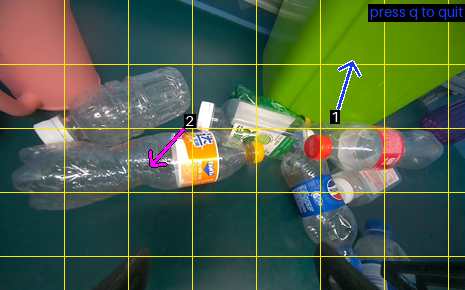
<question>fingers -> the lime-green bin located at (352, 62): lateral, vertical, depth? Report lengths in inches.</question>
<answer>6.9 inches right, 3.8 inches up, 7.7 inches forward</answer>
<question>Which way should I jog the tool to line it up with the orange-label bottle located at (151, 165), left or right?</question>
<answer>Left</answer>
